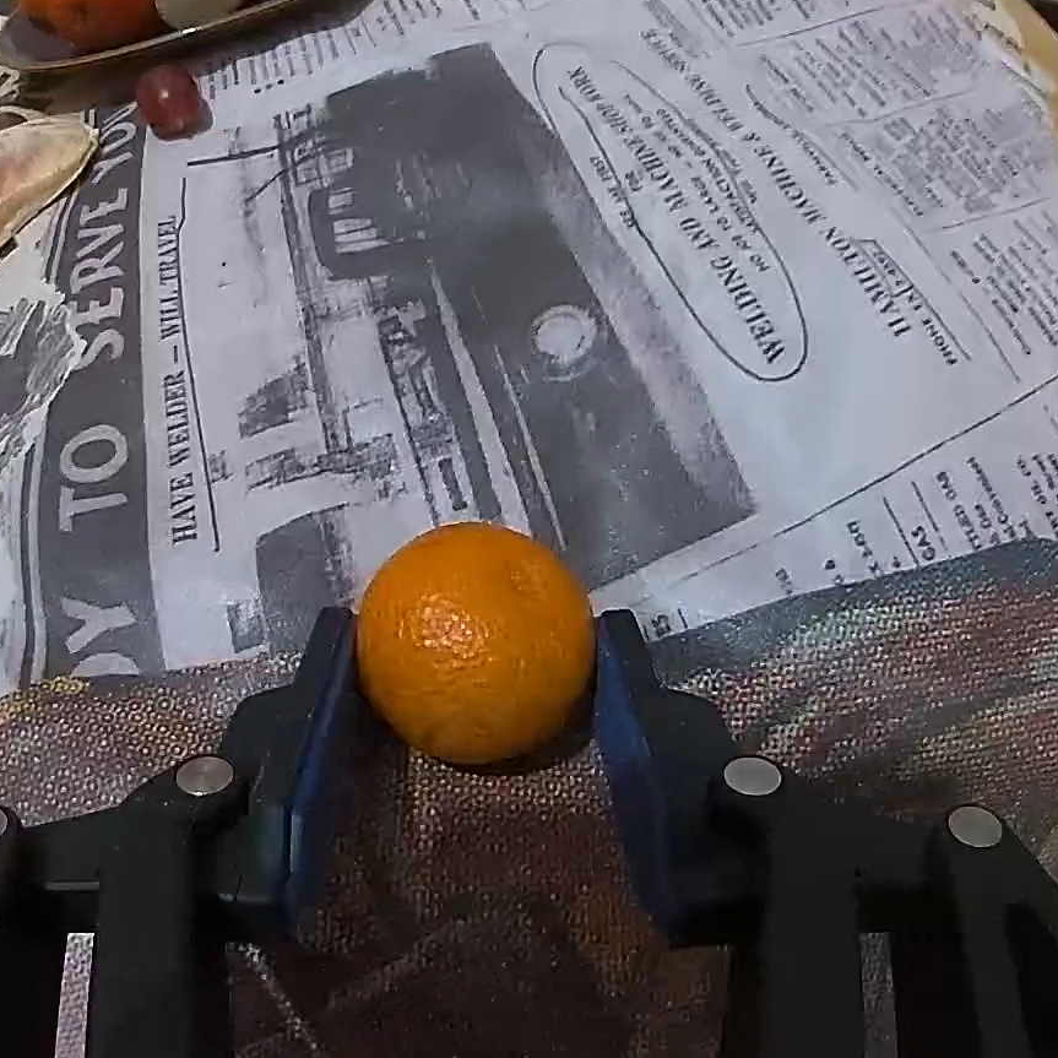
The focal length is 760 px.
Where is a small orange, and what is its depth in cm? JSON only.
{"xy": [477, 660], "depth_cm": 10.1}
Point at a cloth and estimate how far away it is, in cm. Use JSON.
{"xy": [616, 251], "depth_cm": 16.1}
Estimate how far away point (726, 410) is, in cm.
13.8
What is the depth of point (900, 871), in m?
0.061
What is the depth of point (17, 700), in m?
0.113
